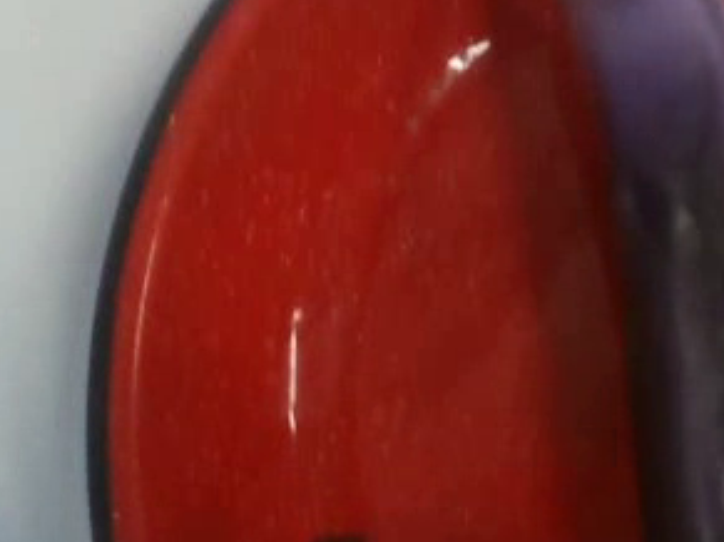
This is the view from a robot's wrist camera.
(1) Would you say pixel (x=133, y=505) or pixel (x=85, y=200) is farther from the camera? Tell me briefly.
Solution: My answer is pixel (x=85, y=200).
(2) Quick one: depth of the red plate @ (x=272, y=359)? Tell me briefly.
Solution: It's roughly 244 mm from the lens.
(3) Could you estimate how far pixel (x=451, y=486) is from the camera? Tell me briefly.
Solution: About 244 mm.
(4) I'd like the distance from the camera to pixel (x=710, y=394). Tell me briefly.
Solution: It's 218 mm away.
